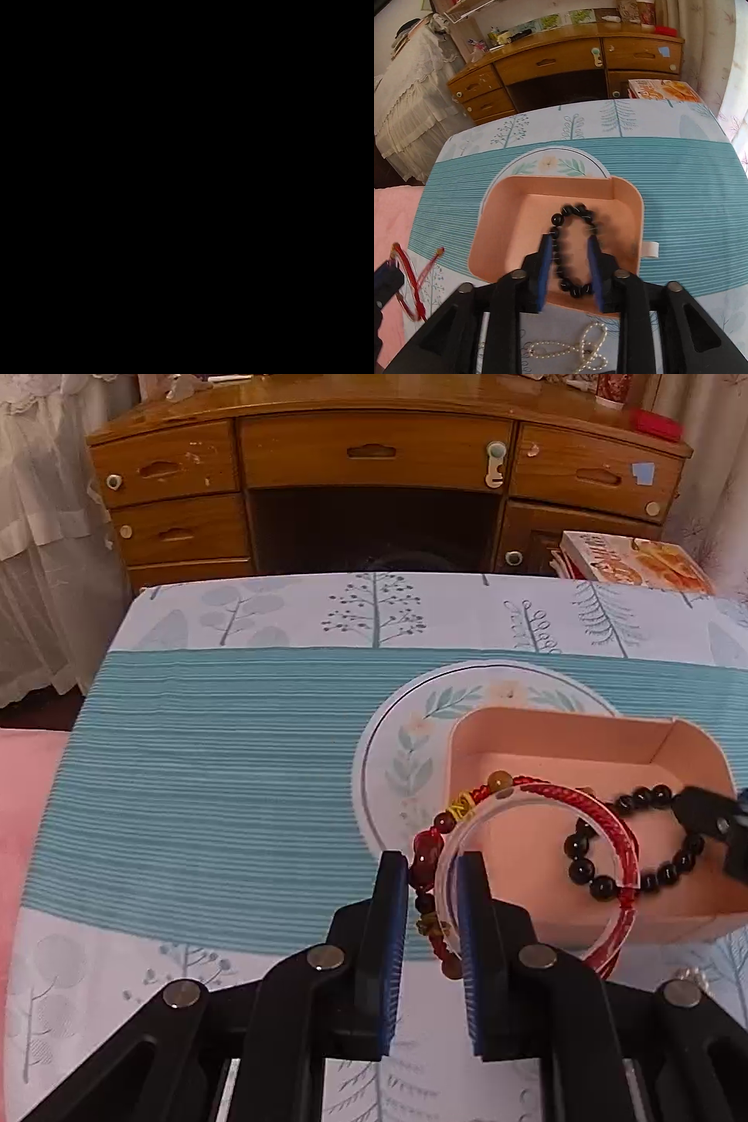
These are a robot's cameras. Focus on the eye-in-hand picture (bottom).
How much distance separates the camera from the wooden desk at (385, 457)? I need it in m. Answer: Approximately 0.717 metres
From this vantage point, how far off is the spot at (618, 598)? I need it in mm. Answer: Approximately 396 millimetres
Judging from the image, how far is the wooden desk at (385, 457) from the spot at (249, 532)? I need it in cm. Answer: Approximately 30.8 centimetres
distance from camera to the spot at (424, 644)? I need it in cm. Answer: Approximately 35.9 centimetres
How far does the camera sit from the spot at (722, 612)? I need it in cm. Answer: Approximately 39.3 centimetres
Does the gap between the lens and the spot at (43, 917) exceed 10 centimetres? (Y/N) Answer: Y
